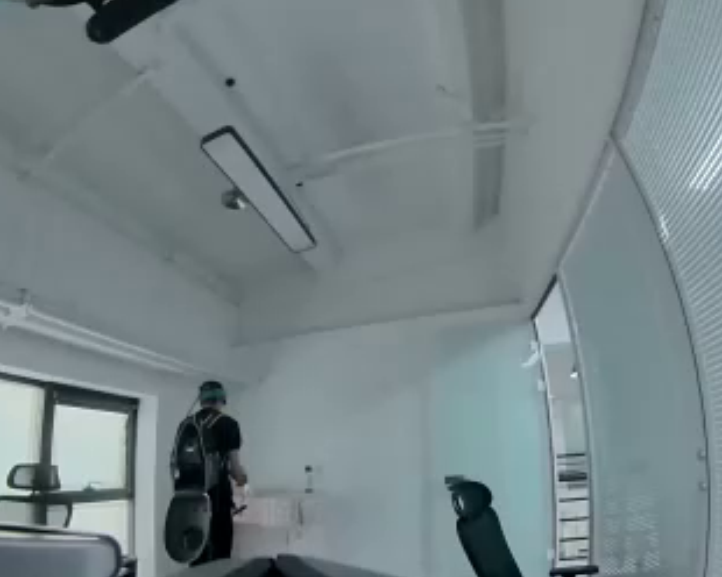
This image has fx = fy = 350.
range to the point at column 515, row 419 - 2.9 m.
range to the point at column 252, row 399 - 3.5 m.
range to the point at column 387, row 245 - 4.0 m.
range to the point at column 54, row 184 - 2.0 m.
